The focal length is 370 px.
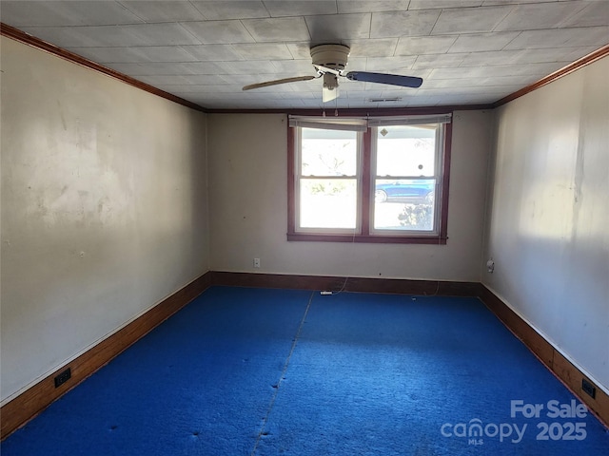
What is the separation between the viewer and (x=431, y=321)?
3.73m

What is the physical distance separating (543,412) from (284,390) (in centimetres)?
166

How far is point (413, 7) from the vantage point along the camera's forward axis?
5.68 feet

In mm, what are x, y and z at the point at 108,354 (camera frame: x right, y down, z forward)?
(-1554, 1010, 2908)

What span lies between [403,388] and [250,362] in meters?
1.17

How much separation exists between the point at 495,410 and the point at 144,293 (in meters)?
2.97

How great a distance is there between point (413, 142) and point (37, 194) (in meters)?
3.77

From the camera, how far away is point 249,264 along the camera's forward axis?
4828 millimetres

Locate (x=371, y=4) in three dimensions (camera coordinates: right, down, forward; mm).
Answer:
(312, -1042, 1701)

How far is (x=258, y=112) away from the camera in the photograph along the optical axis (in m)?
4.55

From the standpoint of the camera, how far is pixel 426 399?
8.01 feet

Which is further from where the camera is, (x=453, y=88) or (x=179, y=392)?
(x=453, y=88)

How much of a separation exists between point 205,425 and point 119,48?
2.39 meters

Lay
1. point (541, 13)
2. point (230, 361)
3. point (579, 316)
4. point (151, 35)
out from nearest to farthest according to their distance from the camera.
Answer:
point (541, 13) < point (151, 35) < point (579, 316) < point (230, 361)

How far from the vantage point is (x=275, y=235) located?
4738 mm

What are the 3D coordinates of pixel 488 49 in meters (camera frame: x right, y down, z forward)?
(1.16, -1.12, 2.30)

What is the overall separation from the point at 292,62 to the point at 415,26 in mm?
920

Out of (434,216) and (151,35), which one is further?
(434,216)

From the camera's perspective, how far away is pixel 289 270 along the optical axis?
15.7 feet

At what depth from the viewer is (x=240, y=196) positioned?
4734 millimetres

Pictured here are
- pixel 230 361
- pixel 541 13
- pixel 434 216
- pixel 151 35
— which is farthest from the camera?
pixel 434 216

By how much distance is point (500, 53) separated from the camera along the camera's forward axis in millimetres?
2363

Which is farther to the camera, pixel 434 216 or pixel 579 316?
pixel 434 216
